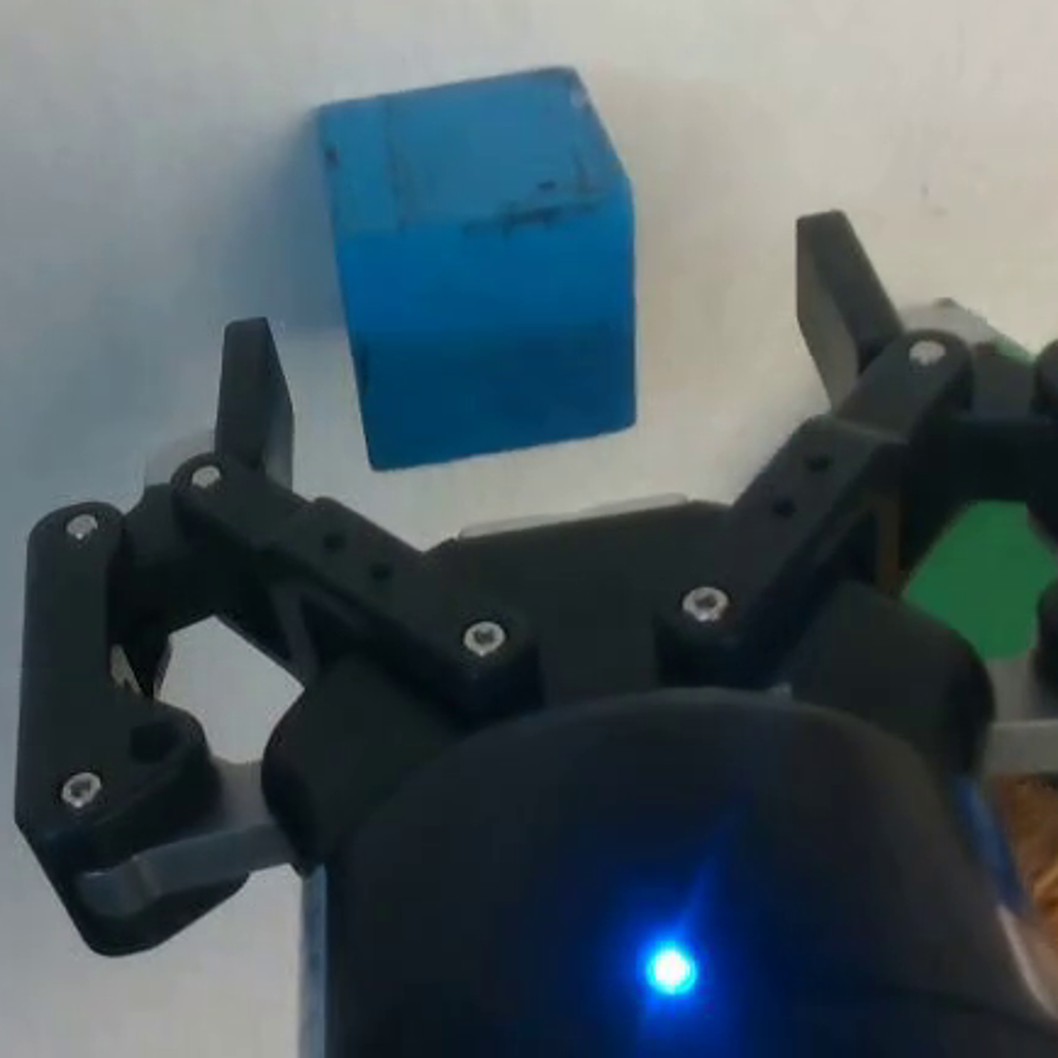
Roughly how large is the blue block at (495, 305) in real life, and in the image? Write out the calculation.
Real span ≈ 6.9 cm
Endpoints: (459, 83), (519, 446)
Span in pixels = √((519 - 459)² + (446 - 83)²) = 368 px
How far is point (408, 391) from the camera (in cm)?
24.8
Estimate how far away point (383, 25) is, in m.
0.271
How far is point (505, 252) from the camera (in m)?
0.231
